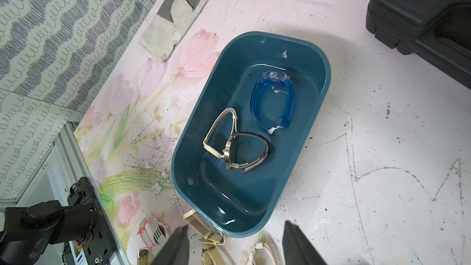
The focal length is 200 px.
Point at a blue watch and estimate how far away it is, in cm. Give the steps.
Position in the image: (275, 78)
Edges: (251, 98), (293, 105)
Size in pixels = √((293 - 251)² + (105 - 98)²) = 43 px
Real size ≈ 6.8 cm
Depth = focal length × real size / size in pixels = 200 × 6.8 / 43 = 31.6 cm
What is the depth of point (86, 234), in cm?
41.5
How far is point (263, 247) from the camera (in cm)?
26.0
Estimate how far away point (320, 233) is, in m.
0.250
